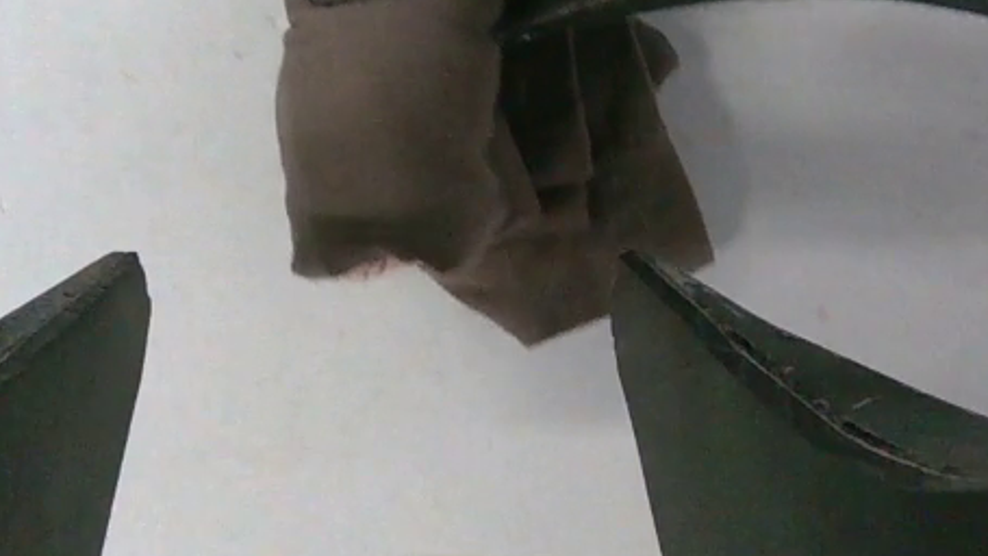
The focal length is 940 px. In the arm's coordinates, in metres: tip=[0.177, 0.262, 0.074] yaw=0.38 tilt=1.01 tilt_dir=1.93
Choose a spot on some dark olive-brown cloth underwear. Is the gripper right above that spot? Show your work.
Dark olive-brown cloth underwear: pixel (478, 150)
Going straight down, the gripper lands at: (375, 275)
Error right in the image ~ 0.018 m
Error up in the image ~ 0.021 m
Image right, in the arm's axes = (cos(yaw), sin(yaw)) = (cos(0.38), sin(0.38)) = (0.929, 0.371)
Image up, in the arm's axes = (-sin(yaw), cos(yaw)) = (-0.371, 0.929)
Move = error right * image right + error up * image up = 0.018 * (0.929, 0.371) + 0.021 * (-0.371, 0.929) = (0.009, 0.026) m
Target = tip + move = (0.177, 0.262) + (0.009, 0.026) = (0.186, 0.288) m
Distance to move = sqrt(0.009**2 + 0.026**2) = 0.028 m
Lined up (within 0.02 m)? 0.028 >= 0.02, so no
